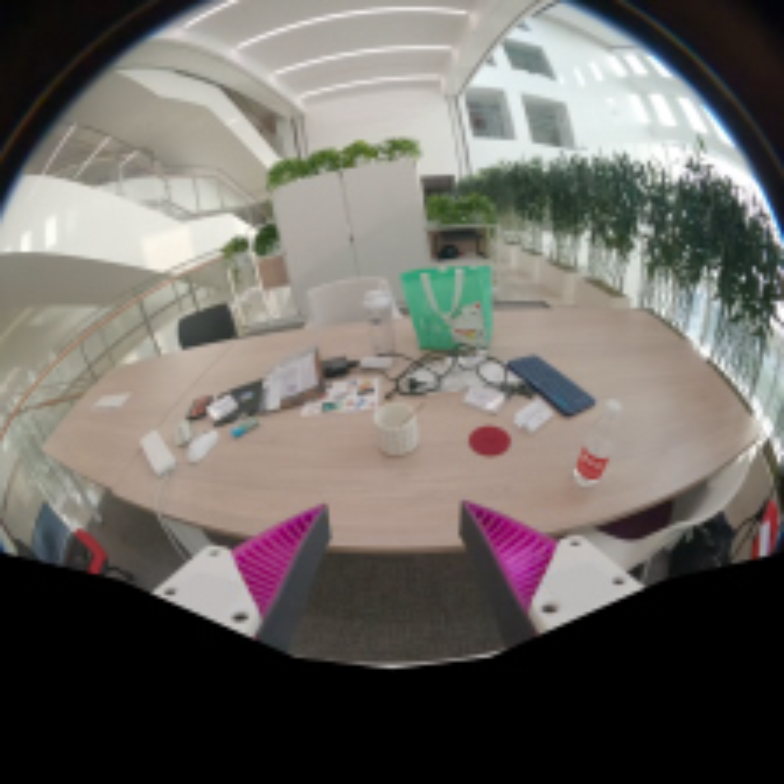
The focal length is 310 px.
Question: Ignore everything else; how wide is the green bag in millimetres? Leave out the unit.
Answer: 243

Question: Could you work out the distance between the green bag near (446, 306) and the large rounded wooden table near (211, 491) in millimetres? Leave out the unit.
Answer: 791

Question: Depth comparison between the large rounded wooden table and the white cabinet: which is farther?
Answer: white cabinet

